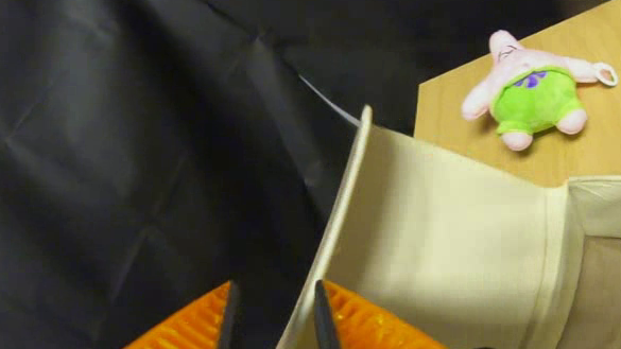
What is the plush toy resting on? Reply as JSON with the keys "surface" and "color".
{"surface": "wooden tabletop", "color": "light brown"}
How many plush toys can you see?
Just one
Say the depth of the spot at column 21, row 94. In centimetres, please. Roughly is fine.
50
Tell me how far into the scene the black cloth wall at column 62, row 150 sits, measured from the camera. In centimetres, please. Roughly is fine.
54
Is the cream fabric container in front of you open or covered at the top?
Open at the top
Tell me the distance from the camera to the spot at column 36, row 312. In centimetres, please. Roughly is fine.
44
